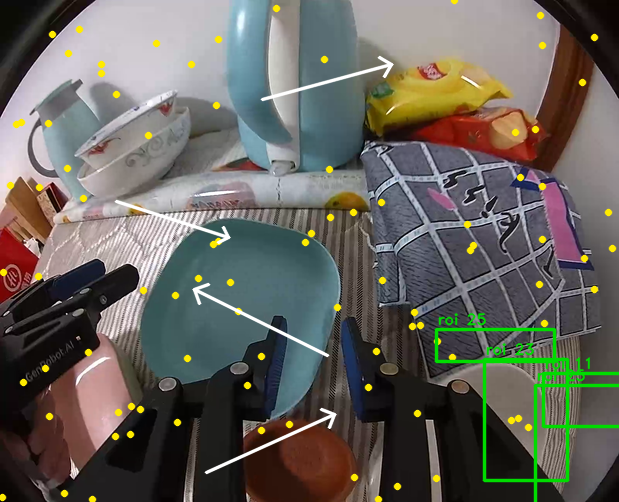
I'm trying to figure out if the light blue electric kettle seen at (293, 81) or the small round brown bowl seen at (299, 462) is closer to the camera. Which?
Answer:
the small round brown bowl
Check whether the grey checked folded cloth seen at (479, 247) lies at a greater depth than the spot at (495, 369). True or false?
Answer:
true
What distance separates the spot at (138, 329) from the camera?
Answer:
17.2 centimeters
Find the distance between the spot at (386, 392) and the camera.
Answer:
6.8 centimeters
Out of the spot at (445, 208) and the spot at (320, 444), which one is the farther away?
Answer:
the spot at (445, 208)
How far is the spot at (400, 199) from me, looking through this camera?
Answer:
14.6 centimeters
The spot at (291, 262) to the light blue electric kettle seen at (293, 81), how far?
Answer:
15.0 centimeters
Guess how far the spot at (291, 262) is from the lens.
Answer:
17.9 centimeters
